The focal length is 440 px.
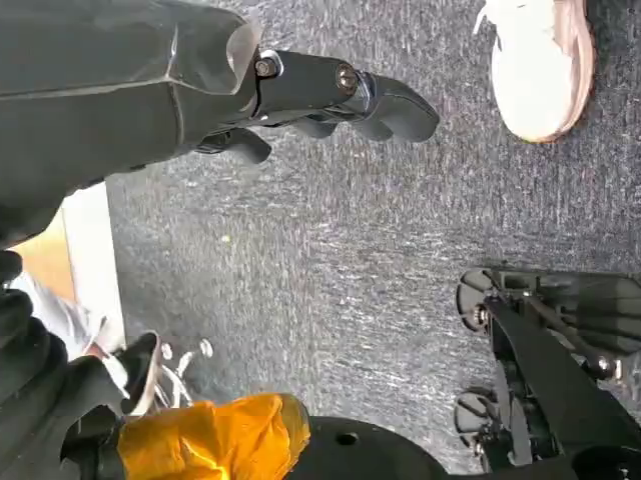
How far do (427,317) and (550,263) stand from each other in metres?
0.159

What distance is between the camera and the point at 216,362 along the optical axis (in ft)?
2.806

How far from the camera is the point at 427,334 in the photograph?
1.791 ft

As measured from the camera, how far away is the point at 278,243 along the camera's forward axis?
672 mm

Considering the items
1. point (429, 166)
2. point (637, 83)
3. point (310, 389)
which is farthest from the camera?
point (310, 389)

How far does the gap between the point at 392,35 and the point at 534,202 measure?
0.241 meters

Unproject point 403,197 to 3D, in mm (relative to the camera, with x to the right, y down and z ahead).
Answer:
(99, -51, 525)

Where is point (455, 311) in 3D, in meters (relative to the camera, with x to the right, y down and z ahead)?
(0.159, 0.085, 0.515)

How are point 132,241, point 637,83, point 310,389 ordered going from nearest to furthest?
point 637,83 → point 310,389 → point 132,241

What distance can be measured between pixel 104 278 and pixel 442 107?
0.938 meters

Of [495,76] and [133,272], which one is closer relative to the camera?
[495,76]

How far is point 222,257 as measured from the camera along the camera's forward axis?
0.765m

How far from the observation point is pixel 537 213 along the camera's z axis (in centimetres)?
43.8

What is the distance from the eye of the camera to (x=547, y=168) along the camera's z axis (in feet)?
1.388

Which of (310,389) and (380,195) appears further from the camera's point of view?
(310,389)

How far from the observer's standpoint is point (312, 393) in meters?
0.702

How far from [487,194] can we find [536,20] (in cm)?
16.9

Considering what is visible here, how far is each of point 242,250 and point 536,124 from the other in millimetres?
479

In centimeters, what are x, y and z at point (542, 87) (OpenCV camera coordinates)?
(19.6, -13.5, 38.5)

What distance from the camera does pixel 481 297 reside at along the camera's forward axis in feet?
1.564

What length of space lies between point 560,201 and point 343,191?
25.6 cm

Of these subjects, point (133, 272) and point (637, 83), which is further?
point (133, 272)

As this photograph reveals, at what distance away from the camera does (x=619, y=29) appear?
0.367m
